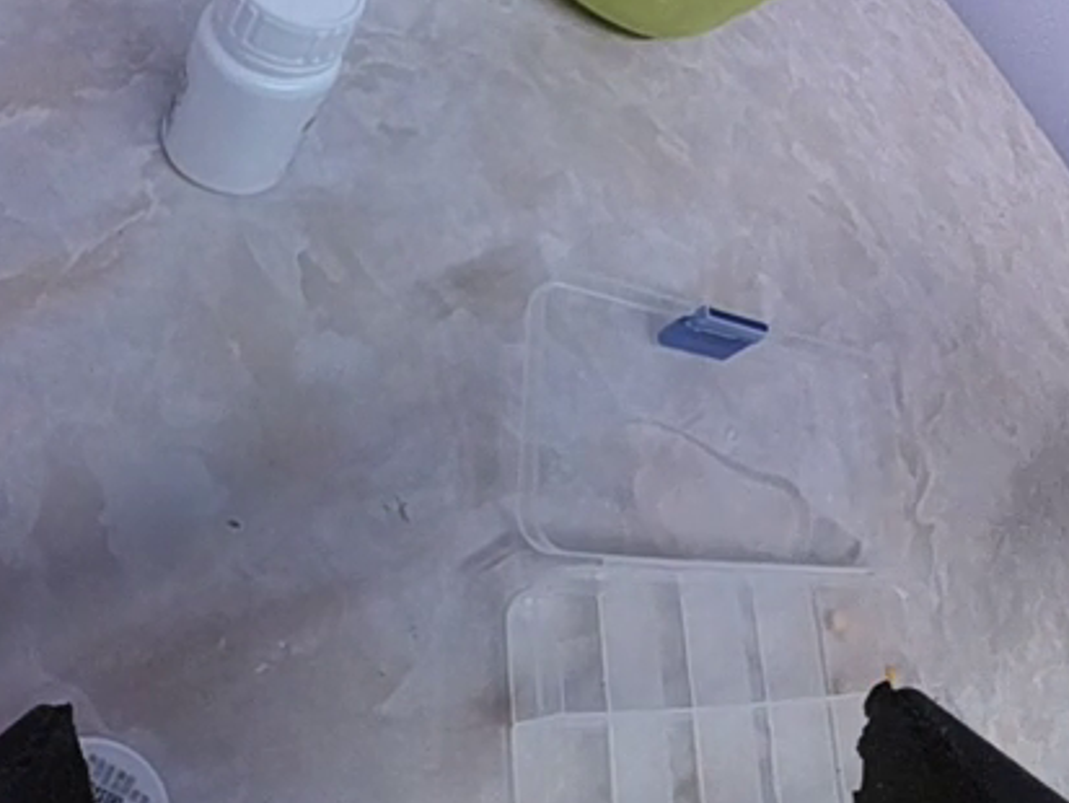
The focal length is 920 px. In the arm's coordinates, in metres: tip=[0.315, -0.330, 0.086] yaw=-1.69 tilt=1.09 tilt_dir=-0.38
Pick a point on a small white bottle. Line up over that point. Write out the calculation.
Small white bottle: at (262, 66)
Going straight down, the gripper lands at: (283, 785)
Gap right in the picture ≈ -0.028 m
Gap up in the picture ≈ 0.129 m
Picture right, in the arm's axes = (cos(yaw), sin(yaw)) = (cos(-1.69), sin(-1.69)) = (-0.119, -0.993)
Picture up, in the arm's axes = (-sin(yaw), cos(yaw)) = (0.993, -0.119)
Move = gap right × picture right + gap up × picture up = -0.028 × (-0.119, -0.993) + 0.129 × (0.993, -0.119) = (0.131, 0.012) m
New position = tip + move = (0.315, -0.330) + (0.131, 0.012) = (0.446, -0.318) m
Length of the move = √(0.131² + 0.012²) = 0.132 m
Lined up already (within 0.02 m)? 0.132 ≥ 0.02, so no
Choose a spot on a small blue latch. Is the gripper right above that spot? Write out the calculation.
Small blue latch: at (710, 332)
Going straight down, the gripper lands at: (283, 785)
Gap right in the picture ≈ 0.104 m
Gap up in the picture ≈ 0.115 m
Picture right, in the arm's axes = (cos(yaw), sin(yaw)) = (cos(-1.69), sin(-1.69)) = (-0.119, -0.993)
Picture up, in the arm's axes = (-sin(yaw), cos(yaw)) = (0.993, -0.119)
Move = gap right × picture right + gap up × picture up = 0.104 × (-0.119, -0.993) + 0.115 × (0.993, -0.119) = (0.102, -0.117) m
New position = tip + move = (0.315, -0.330) + (0.102, -0.117) = (0.417, -0.447) m
Length of the move = √(0.102² + (-0.117)²) = 0.155 m
Lined up (within 0.02 m)? 0.155 ≥ 0.02, so no
